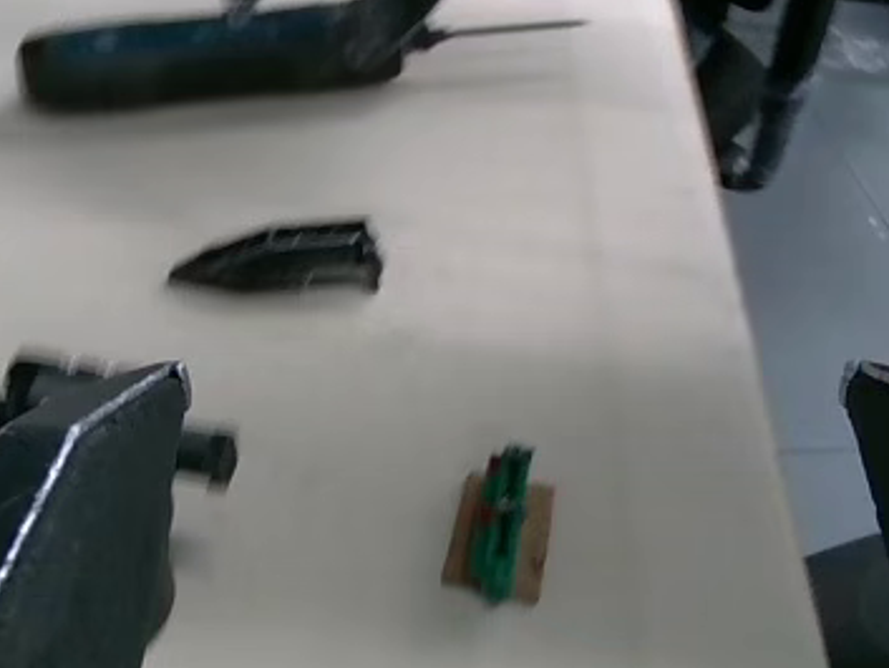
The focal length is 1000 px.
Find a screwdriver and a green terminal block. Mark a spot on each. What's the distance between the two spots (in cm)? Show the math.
Screwdriver: pixel (142, 64), depth ≈ 42.7 cm
Green terminal block: pixel (504, 492), depth ≈ 28.2 cm
Difference in the image plane ≈ 21.8 cm
Depth difference = 42.7 − 28.2 = 14.5 cm
Straight-line distance = √(difference in the image plane² + depth difference²) = √(21.8² + 14.5²) = 26.2 cm
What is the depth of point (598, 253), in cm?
38.5
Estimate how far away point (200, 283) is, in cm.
35.7
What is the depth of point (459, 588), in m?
0.28
